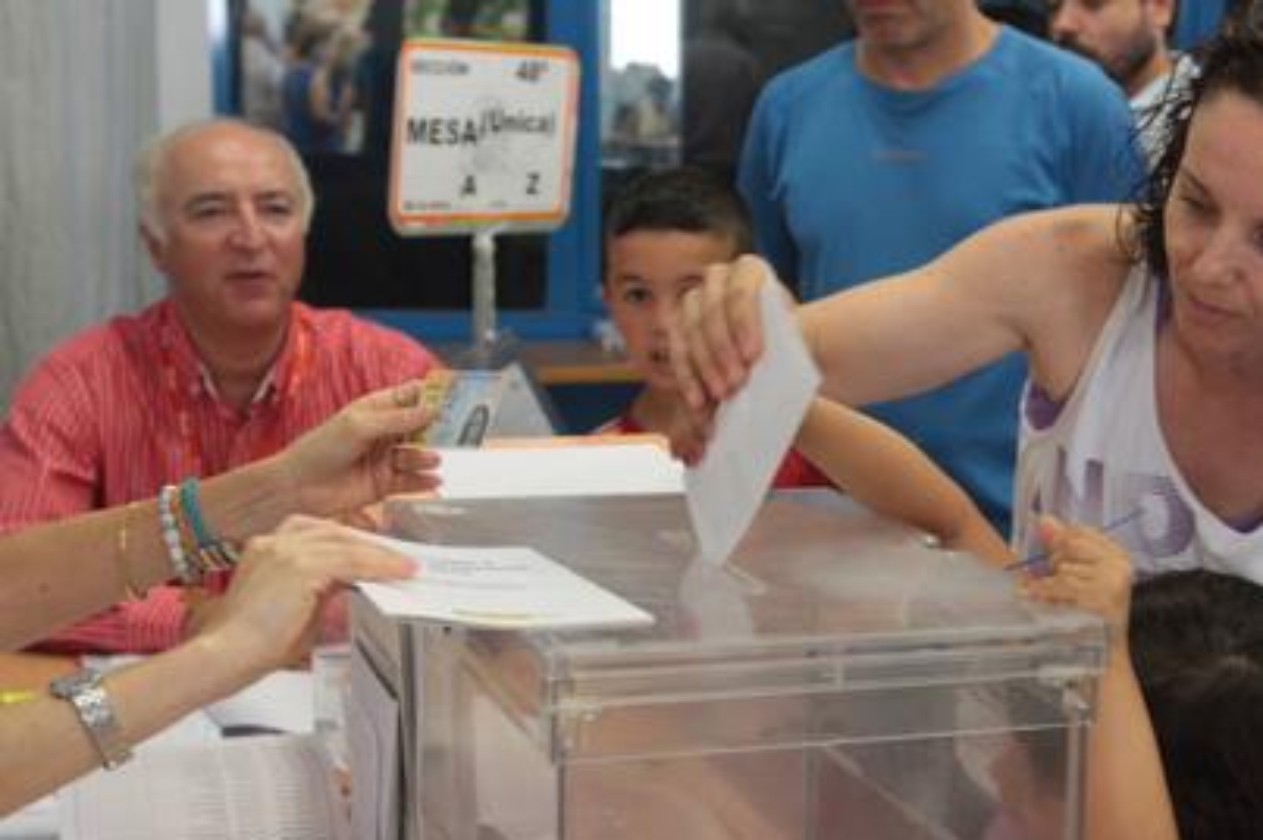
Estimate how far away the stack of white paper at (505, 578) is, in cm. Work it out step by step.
Edge pixels: (362, 595), (651, 615)
Physical size ≈ 13.4 cm
Size in the image = √((651 - 362)² + (615 - 595)²) = 290 px
Focal length ≈ 2150 px
Distance = focal length × physical size / size in the image = 2150 × 13.4 / 290 = 99.3 cm
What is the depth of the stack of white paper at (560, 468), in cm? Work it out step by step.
Edge pixels: (438, 471), (682, 465)
Physical size ≈ 16.9 cm
Size in the image = √((682 - 438)² + (471 - 465)²) = 244 px
Distance = focal length × physical size / size in the image = 2150 × 16.9 / 244 = 148.9 cm
